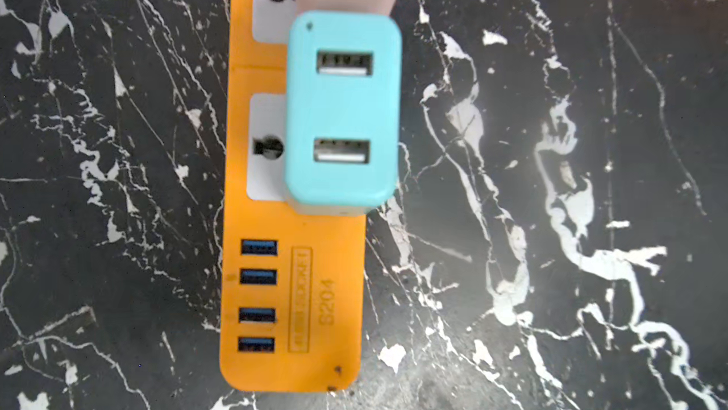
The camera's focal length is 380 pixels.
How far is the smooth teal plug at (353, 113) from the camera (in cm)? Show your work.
Real size: about 2.4 cm
Edge pixels: (286, 111), (399, 115)
Size in pixels = sqrt((399 - 286)^2 + (115 - 111)^2) = 113 px
Depth = focal length * real size / size in pixels = 380 * 2.4 / 113 = 8.1 cm
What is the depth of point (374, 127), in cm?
8.1
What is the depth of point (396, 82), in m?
0.081
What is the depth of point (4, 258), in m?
0.150
